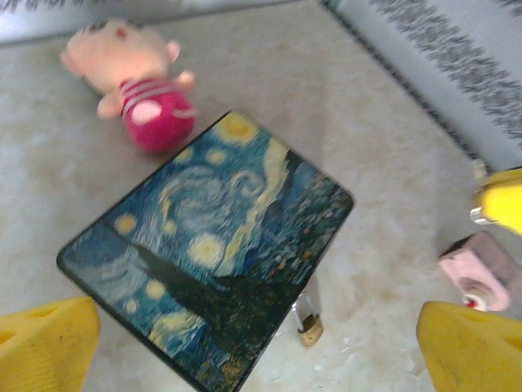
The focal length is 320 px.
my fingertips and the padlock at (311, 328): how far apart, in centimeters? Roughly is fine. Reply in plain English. I estimate 27 cm.
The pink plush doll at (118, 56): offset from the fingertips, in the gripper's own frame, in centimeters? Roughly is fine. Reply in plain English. Move the gripper 16 cm left, 6 cm up and 34 cm forward.
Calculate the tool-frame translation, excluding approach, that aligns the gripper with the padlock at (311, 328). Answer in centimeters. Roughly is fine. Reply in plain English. The sideways and vertical offset from the gripper's axis to the padlock at (311, 328) is 6 cm right and 20 cm down.
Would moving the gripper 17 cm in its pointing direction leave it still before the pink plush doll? Yep.
